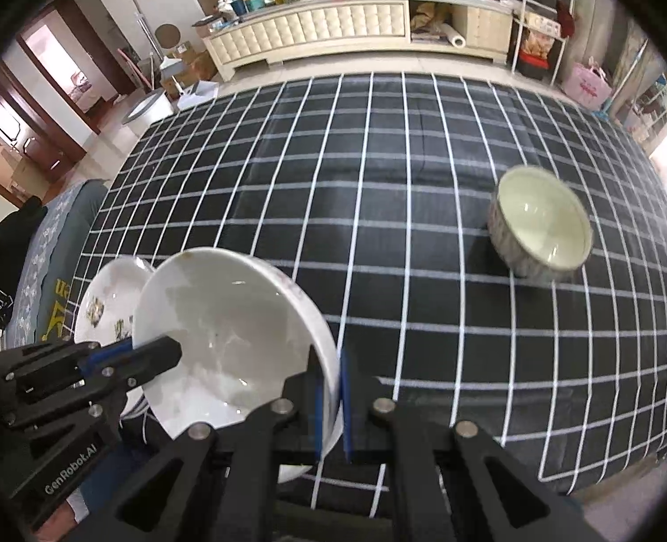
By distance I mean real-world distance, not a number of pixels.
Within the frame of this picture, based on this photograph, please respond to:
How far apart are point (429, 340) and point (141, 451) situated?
331 millimetres

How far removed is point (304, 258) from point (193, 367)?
145 millimetres

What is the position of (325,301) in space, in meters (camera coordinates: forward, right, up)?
(0.233, -0.007, -0.027)

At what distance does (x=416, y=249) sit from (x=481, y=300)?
0.075 metres

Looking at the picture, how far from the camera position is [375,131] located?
0.303 m

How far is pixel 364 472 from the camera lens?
17.2 centimetres

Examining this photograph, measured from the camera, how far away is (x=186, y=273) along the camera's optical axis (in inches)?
4.78

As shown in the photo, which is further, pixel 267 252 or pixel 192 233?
pixel 192 233

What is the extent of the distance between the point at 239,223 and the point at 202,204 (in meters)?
0.075

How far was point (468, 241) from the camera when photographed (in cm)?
23.0

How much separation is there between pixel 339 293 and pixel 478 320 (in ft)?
0.404

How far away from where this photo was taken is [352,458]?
2.56 inches

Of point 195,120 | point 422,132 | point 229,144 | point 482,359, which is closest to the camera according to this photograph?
point 482,359

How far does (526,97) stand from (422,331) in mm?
443

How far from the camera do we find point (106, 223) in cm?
35.4

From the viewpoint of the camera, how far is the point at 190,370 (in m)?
0.136

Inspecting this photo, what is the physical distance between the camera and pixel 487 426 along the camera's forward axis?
16.7 centimetres

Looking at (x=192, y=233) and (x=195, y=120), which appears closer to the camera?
(x=192, y=233)

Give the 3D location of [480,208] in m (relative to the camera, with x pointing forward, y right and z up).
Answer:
(0.240, 0.149, 0.064)

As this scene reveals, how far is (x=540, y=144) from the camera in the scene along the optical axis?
0.852 feet

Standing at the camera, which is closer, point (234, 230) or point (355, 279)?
point (355, 279)

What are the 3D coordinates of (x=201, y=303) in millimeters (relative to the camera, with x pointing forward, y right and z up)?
(136, -73, -17)

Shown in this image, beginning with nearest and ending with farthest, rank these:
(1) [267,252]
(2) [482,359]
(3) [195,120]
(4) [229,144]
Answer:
(2) [482,359] < (1) [267,252] < (4) [229,144] < (3) [195,120]
